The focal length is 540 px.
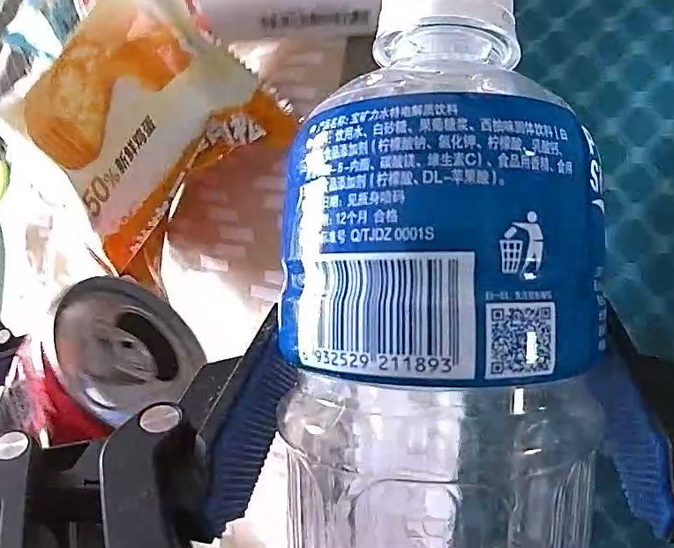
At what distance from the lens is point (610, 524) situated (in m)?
0.13

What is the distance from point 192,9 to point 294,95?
5.7 cm

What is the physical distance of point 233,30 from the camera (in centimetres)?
15.4

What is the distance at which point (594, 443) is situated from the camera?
0.290ft

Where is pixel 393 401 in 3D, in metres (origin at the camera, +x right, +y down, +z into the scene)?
(0.008, 0.020, 0.083)

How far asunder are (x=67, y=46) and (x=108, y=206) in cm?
5.7

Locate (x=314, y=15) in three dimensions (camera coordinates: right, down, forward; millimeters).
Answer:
(-9, -77, 152)

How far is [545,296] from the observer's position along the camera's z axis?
3.22 inches

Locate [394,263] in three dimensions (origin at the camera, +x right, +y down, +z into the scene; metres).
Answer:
(0.009, -0.002, 0.084)

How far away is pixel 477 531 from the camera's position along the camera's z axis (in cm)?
8.0

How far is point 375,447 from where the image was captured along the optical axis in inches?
3.31

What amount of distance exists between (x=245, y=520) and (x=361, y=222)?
0.551ft

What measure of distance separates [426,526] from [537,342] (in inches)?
1.38

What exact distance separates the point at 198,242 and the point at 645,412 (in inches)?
7.63

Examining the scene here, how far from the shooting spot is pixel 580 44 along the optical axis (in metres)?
0.14

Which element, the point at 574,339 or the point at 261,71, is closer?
the point at 574,339

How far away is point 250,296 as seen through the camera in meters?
0.21

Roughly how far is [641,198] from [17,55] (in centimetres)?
52.0

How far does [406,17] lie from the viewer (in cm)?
10.3

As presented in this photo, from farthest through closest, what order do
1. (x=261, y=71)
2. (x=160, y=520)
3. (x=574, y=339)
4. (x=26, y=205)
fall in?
1. (x=26, y=205)
2. (x=261, y=71)
3. (x=574, y=339)
4. (x=160, y=520)

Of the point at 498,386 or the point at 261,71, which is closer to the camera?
the point at 498,386

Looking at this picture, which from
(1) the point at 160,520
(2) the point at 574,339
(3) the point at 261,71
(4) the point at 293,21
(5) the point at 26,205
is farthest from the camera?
(5) the point at 26,205

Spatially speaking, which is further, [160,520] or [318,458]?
[318,458]
